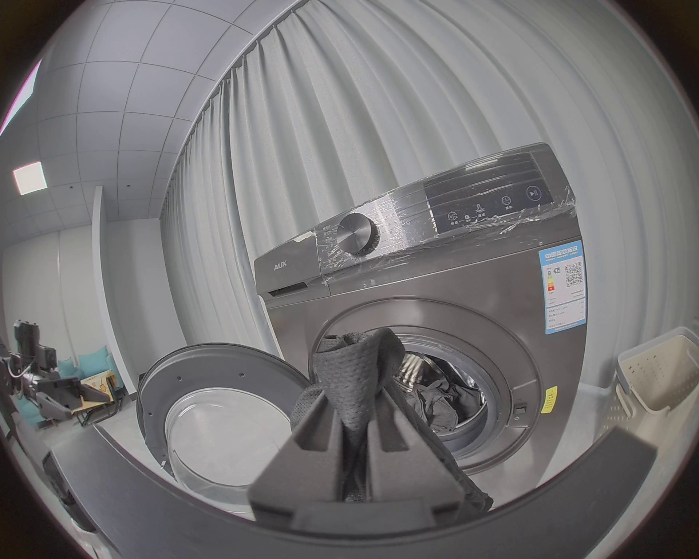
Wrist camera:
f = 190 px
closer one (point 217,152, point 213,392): point 213,392
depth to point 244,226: 1.07 m
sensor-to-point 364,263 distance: 0.28 m
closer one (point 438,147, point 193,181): point 438,147
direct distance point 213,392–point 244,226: 1.04 m
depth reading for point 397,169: 0.72 m
